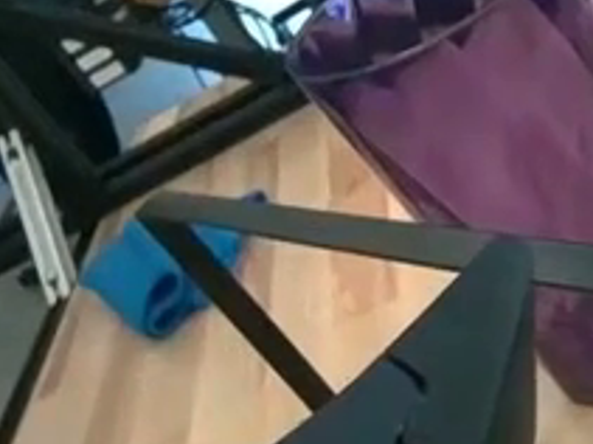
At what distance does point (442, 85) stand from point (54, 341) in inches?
22.31

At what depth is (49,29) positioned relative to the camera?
81.0 centimetres

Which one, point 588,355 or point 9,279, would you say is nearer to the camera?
point 588,355

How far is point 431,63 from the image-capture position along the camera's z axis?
21.5cm

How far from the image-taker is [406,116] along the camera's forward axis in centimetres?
22.3

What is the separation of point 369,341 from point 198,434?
105 millimetres

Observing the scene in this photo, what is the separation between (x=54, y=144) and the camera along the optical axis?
2.782 feet

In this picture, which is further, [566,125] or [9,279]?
[9,279]

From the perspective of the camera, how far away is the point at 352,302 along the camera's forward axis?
0.536 m

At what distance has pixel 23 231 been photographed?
0.835 m

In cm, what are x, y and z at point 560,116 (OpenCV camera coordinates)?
(6.7, -2.7, 22.6)

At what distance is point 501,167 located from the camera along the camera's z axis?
0.228 metres

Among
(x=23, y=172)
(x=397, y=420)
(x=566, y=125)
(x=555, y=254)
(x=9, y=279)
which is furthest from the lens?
(x=9, y=279)

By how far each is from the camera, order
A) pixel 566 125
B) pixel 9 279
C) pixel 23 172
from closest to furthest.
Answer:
pixel 566 125 → pixel 23 172 → pixel 9 279

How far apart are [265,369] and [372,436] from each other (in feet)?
1.564

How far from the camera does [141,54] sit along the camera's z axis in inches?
32.14

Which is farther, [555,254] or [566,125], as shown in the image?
[566,125]

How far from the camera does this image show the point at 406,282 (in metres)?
0.518

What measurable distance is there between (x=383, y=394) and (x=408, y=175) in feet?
0.554

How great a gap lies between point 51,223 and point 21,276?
86 millimetres

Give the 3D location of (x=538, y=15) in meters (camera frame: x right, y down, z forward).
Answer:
(0.059, -0.051, 0.216)

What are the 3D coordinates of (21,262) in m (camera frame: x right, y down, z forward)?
(-0.236, 0.033, 0.911)

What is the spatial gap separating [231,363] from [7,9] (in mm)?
393
